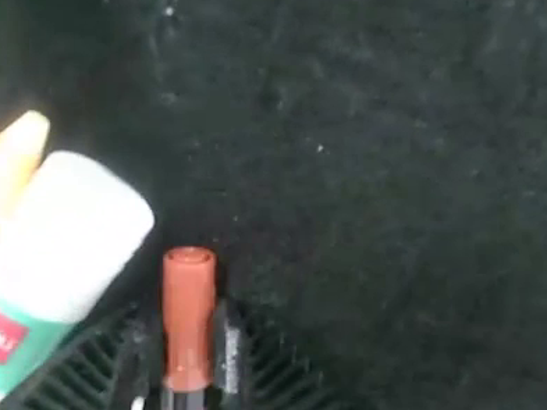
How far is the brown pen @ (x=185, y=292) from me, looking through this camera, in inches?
4.5 in
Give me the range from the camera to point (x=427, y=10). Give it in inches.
4.1 in
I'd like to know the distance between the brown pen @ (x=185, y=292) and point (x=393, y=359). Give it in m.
0.042 m
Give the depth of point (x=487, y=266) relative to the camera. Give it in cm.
11.7 cm
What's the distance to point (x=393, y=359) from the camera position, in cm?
12.4 cm
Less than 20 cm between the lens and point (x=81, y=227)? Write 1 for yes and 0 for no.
1
